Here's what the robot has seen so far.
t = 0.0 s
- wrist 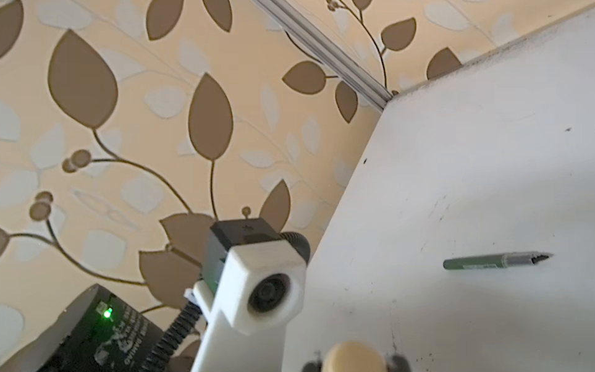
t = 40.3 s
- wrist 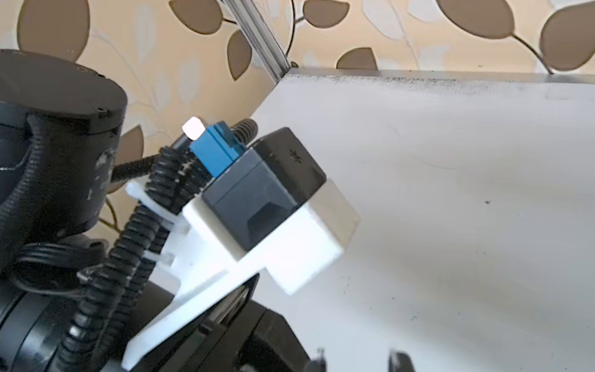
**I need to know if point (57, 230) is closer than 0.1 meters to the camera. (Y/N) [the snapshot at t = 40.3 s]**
N

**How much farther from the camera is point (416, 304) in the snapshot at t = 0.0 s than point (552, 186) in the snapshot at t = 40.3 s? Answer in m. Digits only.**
0.077

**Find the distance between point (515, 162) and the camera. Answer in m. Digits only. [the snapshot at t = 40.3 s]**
0.420

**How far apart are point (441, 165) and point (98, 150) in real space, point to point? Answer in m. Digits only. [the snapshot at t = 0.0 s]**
0.552

